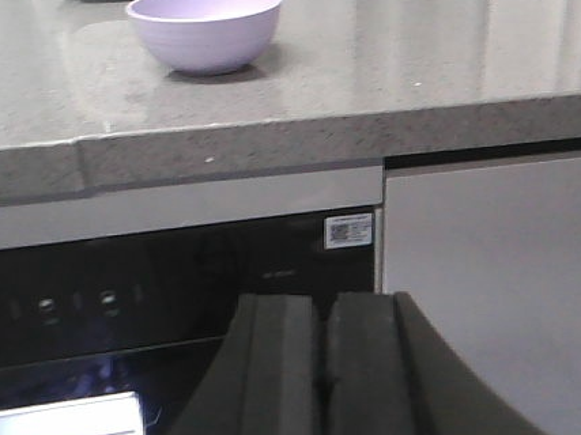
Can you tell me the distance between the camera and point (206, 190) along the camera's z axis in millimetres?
526

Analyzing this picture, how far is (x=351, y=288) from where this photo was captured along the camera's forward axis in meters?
0.59

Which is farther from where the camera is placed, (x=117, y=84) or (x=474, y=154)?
(x=117, y=84)

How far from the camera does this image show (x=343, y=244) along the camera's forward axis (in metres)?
0.57

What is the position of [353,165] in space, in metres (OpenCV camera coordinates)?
(0.050, -0.041, 0.530)

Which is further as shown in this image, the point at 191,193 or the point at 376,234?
the point at 376,234

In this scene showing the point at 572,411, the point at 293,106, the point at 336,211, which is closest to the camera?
the point at 293,106

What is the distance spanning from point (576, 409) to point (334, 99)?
0.42 metres

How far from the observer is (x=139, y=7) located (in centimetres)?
60.2

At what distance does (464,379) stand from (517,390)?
2.066 feet

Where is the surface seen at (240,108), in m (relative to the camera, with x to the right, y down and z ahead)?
(-0.039, -0.085, 0.521)

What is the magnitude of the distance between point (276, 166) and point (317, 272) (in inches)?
4.46

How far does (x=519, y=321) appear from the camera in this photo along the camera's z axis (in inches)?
24.67

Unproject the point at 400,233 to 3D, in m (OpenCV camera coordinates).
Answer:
(0.093, 0.013, 0.568)

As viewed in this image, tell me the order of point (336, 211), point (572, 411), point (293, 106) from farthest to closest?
point (572, 411), point (336, 211), point (293, 106)

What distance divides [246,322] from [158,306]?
0.48 metres

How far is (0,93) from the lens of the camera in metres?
0.58

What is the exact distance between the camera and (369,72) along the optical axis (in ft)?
1.91

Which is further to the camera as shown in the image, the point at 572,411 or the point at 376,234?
the point at 572,411

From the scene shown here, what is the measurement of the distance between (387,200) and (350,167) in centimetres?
4.6

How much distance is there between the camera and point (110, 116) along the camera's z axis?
1.696 feet

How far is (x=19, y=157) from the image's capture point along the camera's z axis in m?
0.48

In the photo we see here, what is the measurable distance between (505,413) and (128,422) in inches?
23.42
